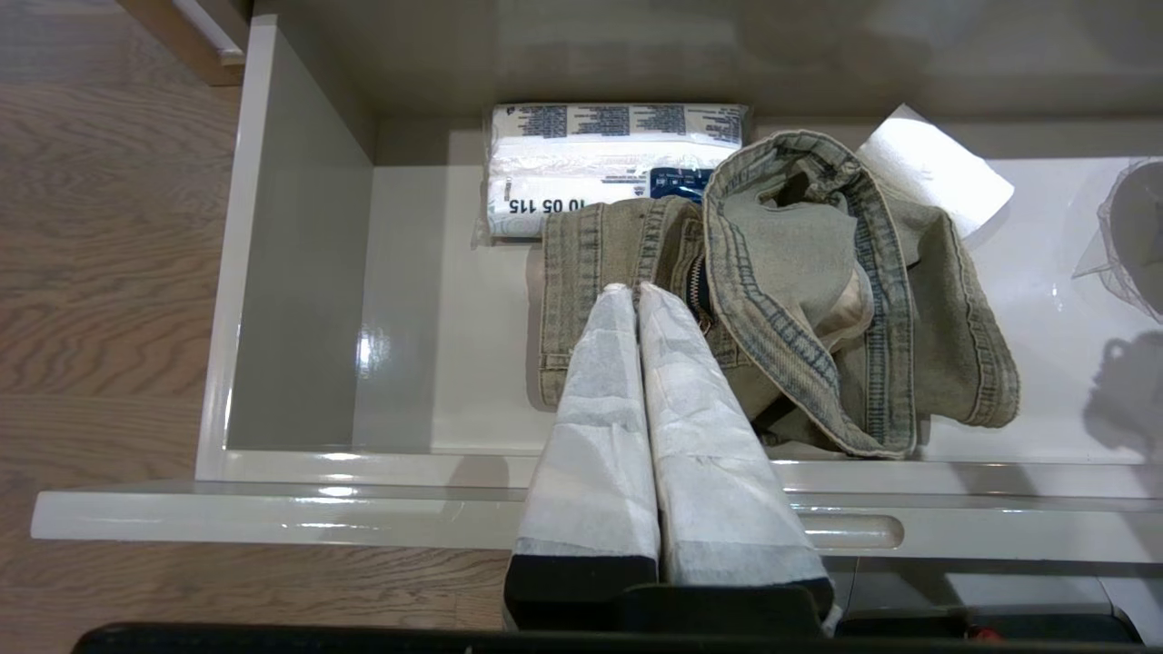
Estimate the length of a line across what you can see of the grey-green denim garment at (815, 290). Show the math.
Real span ≈ 28.5 cm
Edge pixels: (544, 245), (994, 320)
Span in the image = sqrt((994 - 544)^2 + (320 - 245)^2) = 456 px
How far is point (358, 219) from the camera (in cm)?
43.5
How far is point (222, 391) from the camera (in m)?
0.296
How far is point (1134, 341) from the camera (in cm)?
42.5
